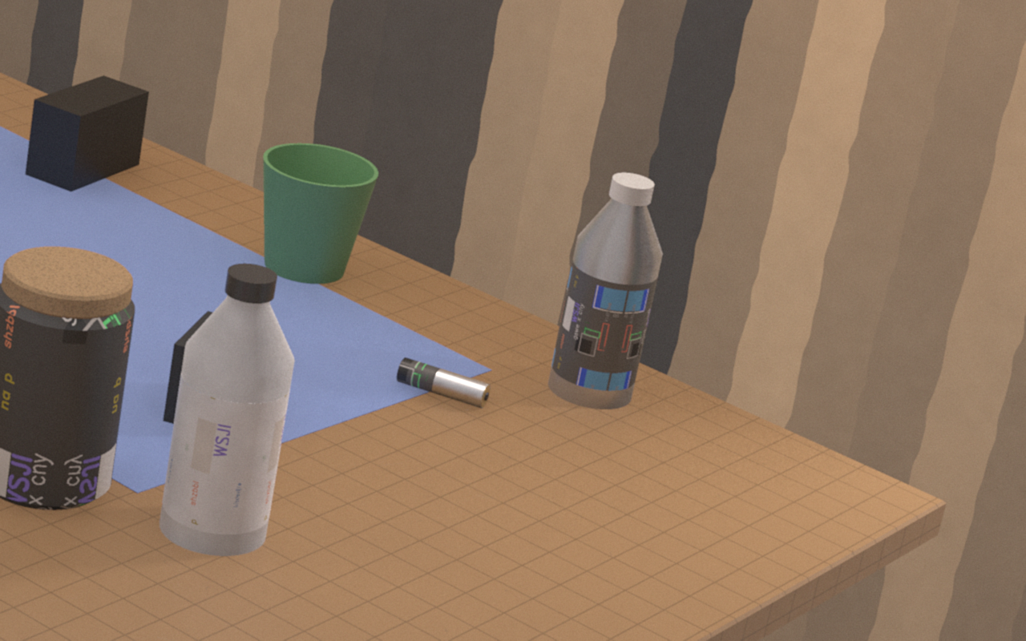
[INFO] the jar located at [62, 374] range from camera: 1.7 m.
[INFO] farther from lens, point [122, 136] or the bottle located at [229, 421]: Point [122, 136].
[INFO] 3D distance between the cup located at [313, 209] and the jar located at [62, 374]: 0.4 m.
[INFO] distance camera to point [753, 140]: 2.3 m.
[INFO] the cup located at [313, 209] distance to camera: 2.1 m.
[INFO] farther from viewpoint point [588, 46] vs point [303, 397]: Point [588, 46].
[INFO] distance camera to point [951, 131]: 2.2 m.
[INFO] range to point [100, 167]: 2.3 m.
